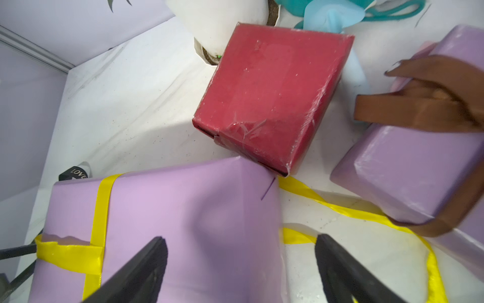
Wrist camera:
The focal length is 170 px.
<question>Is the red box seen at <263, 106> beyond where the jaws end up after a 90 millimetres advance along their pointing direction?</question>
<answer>Yep</answer>
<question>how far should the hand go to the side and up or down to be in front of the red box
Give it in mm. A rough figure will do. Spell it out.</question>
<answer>Right twenty-four millimetres and up forty-five millimetres</answer>
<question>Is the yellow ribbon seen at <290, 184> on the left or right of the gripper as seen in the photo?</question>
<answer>Right</answer>
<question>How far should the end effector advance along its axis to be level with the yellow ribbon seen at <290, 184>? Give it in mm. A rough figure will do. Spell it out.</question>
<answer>One hundred seventeen millimetres</answer>
